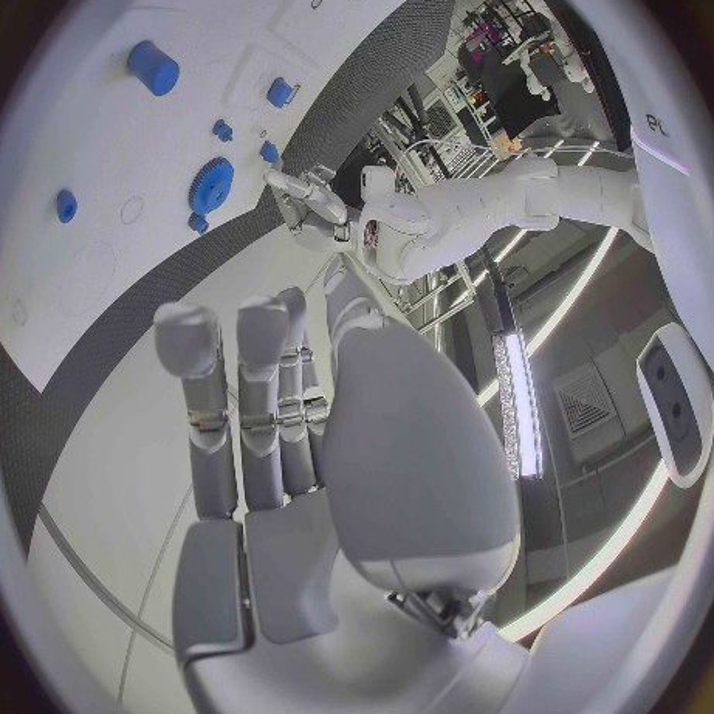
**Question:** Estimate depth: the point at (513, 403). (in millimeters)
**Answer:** About 527 millimeters.

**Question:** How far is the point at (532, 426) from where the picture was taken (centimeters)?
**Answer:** About 47.1 centimeters.

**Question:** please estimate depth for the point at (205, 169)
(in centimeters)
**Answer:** About 15.7 centimeters.

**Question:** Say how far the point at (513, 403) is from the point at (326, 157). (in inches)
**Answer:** About 30.1 inches.

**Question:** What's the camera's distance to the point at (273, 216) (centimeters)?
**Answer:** About 47.8 centimeters.

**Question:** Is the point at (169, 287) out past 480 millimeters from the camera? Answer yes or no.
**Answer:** No.

